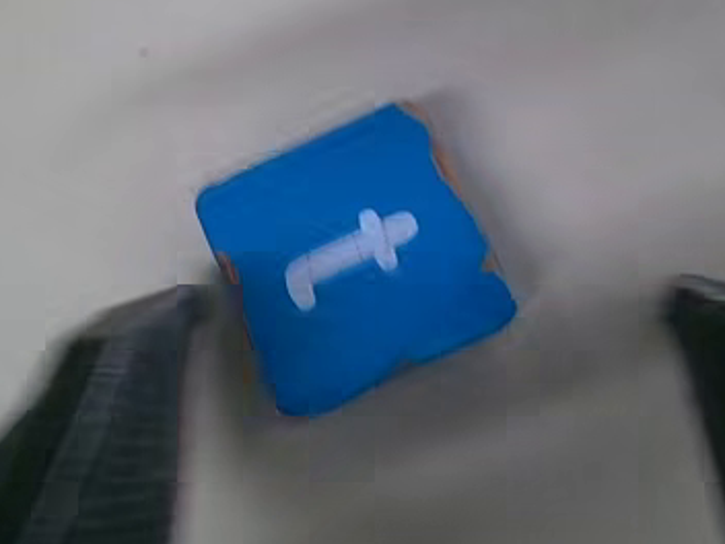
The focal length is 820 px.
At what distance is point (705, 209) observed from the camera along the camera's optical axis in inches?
4.14

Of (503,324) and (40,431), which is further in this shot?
(503,324)

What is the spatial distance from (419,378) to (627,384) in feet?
0.084

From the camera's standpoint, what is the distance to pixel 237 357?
0.349 ft

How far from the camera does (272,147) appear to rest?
112mm

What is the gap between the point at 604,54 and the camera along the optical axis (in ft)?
0.362

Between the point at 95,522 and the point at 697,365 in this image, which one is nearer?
the point at 95,522

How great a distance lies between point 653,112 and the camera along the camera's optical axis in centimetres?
10.8

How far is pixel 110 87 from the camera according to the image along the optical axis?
116 millimetres

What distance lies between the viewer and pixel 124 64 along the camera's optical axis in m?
0.116

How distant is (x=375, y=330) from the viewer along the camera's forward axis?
3.80 inches

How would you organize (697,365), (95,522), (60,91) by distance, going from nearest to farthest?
(95,522) → (697,365) → (60,91)

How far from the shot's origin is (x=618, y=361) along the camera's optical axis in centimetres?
10.2

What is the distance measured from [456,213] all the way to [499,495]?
0.034 metres

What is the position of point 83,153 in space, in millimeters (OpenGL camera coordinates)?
(-39, 17, -114)

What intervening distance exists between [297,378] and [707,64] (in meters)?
0.069

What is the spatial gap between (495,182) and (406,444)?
0.036 m

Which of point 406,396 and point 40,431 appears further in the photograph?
point 406,396

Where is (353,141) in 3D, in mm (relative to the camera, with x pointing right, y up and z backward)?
(-1, 17, -103)

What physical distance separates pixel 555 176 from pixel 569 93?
0.039 ft

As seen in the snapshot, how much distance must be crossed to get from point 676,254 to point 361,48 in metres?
0.051

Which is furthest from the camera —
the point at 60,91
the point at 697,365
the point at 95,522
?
the point at 60,91

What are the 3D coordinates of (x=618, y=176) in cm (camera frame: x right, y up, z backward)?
(3.4, 1.3, -10.7)
